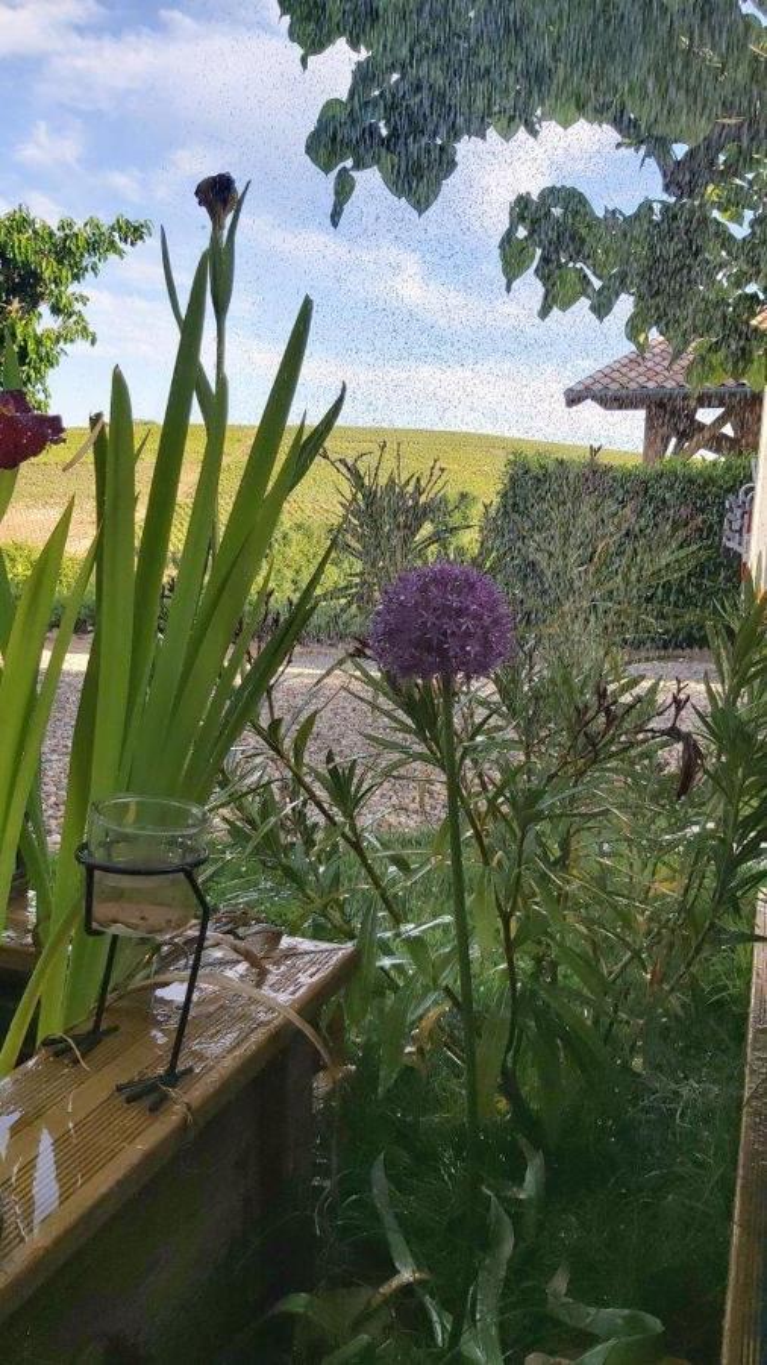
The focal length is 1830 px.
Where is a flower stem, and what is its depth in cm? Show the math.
Position in the image: (464, 998)
Opposite edges: (446, 675), (455, 1344)
Span in the image = √((455 − 446)² + (1344 − 675)²) = 669 px
True span ≈ 43.4 cm
Depth = focal length × true span / span in the image = 1830 × 43.4 / 669 = 118.7 cm
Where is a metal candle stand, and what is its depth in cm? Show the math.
Position in the image: (96, 931)
Opposite edges: (132, 1101), (141, 868)
Span in the image = √((141 − 132)² + (1101 − 868)²) = 233 px
True span ≈ 13.8 cm
Depth = focal length × true span / span in the image = 1830 × 13.8 / 233 = 108.4 cm
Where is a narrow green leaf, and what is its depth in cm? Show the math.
Position in the image: (164, 489)
Opposite edges: (128, 730), (205, 252)
Span in the image = √((205 − 128)² + (730 − 252)²) = 484 px
True span ≈ 32.0 cm
Depth = focal length × true span / span in the image = 1830 × 32.0 / 484 = 121.0 cm
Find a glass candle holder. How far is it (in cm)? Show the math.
Position in the image: (144, 865)
Opposite edges: (137, 938), (152, 797)
Span in the image = √((152 − 137)² + (938 − 797)²) = 142 px
True span ≈ 8.5 cm
Depth = focal length × true span / span in the image = 1830 × 8.5 / 142 = 109.5 cm
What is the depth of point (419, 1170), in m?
1.47
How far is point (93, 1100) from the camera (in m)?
1.06
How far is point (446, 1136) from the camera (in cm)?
150.1
